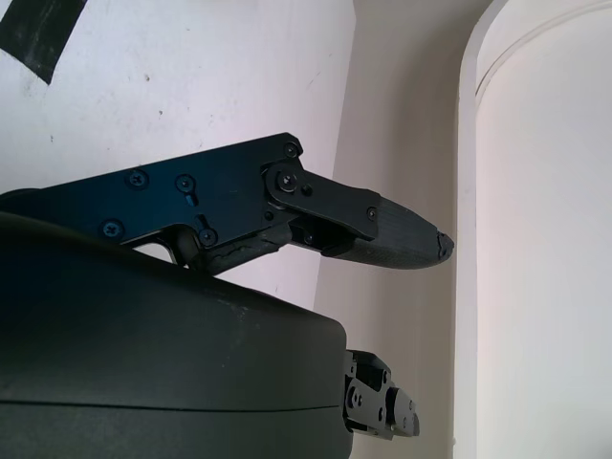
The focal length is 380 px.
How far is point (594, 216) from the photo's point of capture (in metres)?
0.771

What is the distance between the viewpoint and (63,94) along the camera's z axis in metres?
0.210

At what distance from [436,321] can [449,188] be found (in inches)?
12.25

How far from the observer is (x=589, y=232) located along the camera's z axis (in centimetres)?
76.7

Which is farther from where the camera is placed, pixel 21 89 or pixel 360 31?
pixel 360 31

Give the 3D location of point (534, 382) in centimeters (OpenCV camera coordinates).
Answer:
(43.4, 30.2, 73.3)

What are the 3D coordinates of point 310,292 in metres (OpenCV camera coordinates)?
(-0.007, 0.117, 0.708)

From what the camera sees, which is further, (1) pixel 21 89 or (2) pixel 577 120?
(2) pixel 577 120

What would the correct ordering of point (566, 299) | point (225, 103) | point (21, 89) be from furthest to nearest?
point (566, 299) > point (225, 103) > point (21, 89)

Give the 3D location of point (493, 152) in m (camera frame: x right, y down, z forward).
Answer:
(0.430, -0.185, 0.893)

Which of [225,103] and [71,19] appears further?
[225,103]

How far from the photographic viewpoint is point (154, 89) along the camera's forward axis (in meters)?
0.280

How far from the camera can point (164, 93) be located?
0.291 m

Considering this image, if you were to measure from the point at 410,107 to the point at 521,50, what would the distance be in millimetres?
301

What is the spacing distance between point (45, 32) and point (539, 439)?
0.913m

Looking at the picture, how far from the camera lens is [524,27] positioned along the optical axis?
89.4 centimetres

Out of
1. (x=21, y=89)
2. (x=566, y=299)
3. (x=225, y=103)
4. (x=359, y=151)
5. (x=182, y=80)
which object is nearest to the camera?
(x=21, y=89)

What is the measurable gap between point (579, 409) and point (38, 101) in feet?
2.971

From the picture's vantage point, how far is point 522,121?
0.884 metres

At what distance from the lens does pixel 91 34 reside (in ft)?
0.739

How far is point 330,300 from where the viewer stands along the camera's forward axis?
2.802ft

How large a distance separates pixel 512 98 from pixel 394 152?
30.7cm

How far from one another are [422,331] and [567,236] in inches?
14.31
